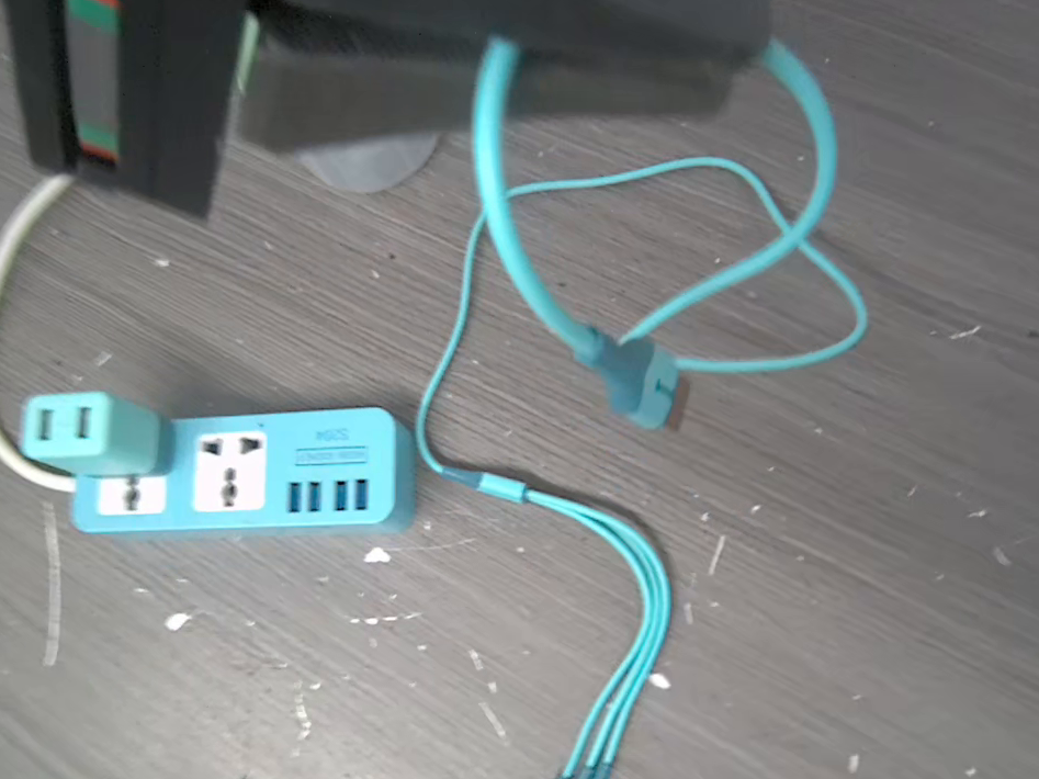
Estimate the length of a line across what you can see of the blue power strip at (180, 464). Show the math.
Actual size ≈ 15.3 cm
Edge pixels: (51, 464), (414, 464)
Size in the image = 414 - 51 = 363 px
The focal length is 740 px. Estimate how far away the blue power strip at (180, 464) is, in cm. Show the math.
Depth = focal length * actual size / size in the image = 740 * 15.3 / 363 = 31.2 cm
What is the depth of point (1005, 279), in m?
0.311
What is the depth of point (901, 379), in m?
0.313
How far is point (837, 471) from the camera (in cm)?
31.3
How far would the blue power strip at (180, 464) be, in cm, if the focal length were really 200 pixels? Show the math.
Depth = focal length * actual size / size in the image = 200 * 15.3 / 363 = 8.4 cm
